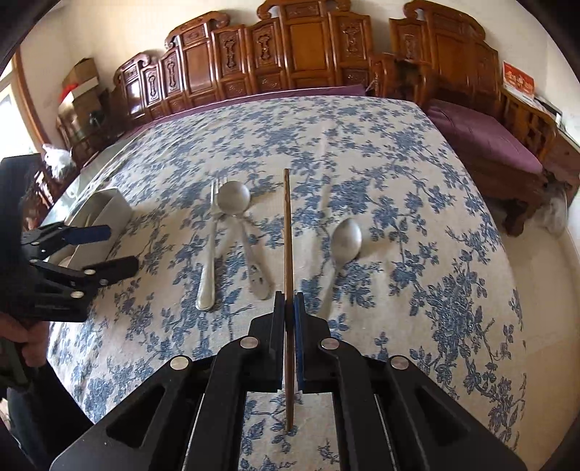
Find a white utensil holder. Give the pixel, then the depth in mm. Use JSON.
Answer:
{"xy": [109, 214], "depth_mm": 258}

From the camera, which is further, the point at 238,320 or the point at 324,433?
the point at 238,320

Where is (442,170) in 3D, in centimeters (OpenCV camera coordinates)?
(23.1, -11.1, 26.4)

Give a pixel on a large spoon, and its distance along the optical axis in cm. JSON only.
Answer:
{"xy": [236, 198], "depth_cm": 26.6}

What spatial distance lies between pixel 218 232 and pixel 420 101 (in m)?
0.728

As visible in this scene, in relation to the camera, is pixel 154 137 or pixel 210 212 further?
pixel 154 137

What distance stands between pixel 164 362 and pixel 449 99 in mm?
1476

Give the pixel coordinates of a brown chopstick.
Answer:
(288,232)

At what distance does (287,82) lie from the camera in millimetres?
1010

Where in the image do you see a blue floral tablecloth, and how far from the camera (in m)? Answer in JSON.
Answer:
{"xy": [363, 152], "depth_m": 0.310}

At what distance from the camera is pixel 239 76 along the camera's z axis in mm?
1030

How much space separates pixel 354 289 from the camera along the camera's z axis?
18.2 centimetres

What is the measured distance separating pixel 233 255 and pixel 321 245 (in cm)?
9.0

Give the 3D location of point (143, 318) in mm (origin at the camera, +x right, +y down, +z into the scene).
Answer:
(-153, 78, 191)

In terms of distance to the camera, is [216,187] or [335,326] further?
[216,187]

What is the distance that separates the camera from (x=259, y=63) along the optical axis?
0.958 m

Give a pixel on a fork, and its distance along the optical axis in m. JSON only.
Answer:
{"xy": [210, 250], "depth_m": 0.233}

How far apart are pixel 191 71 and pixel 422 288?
1652mm

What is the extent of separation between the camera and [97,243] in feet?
0.784

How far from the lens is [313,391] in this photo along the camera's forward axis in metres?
0.066

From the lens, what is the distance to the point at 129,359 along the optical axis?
162 mm

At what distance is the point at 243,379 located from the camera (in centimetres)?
6.4
